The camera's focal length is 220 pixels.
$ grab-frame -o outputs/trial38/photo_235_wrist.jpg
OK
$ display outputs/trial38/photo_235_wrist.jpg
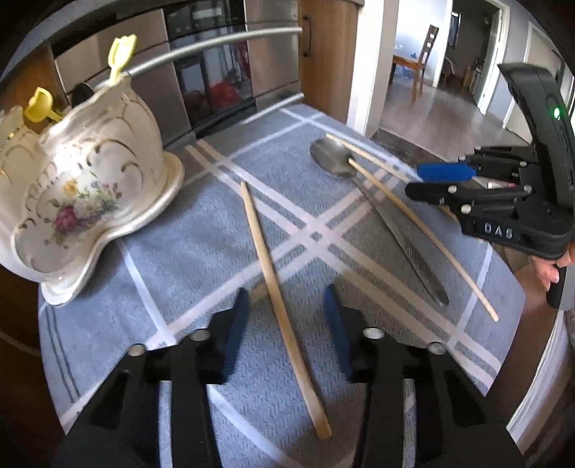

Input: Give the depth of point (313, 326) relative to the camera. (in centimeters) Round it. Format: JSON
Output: {"value_cm": 12}
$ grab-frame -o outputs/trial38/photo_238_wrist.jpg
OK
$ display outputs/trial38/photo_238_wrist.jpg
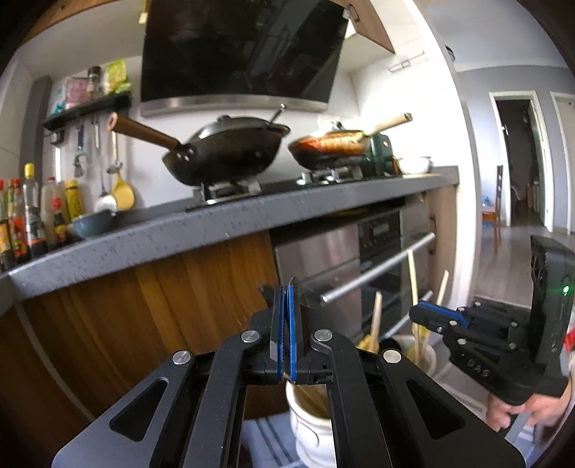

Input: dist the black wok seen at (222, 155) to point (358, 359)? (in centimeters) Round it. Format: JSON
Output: {"value_cm": 49}
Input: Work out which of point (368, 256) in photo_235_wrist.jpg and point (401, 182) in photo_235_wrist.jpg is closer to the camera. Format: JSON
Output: {"value": "point (368, 256) in photo_235_wrist.jpg"}
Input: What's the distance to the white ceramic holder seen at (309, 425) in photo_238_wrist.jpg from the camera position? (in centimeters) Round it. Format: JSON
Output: {"value_cm": 13}
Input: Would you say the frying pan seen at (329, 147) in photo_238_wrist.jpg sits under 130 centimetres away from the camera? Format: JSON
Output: {"value": true}
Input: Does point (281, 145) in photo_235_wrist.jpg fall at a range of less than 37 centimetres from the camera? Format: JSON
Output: {"value": true}
